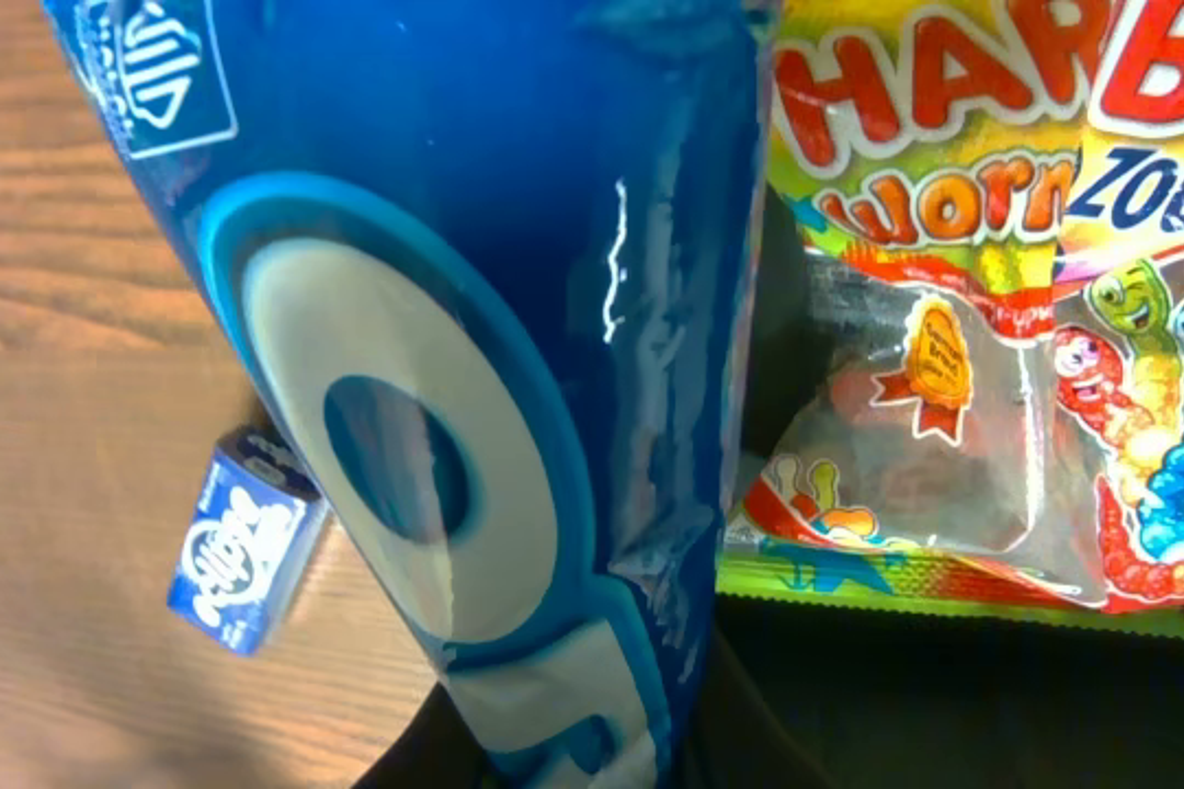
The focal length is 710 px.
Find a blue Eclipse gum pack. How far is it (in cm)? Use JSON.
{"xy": [259, 513], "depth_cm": 22.9}
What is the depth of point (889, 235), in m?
0.125
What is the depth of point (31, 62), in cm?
22.9
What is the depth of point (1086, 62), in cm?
11.5
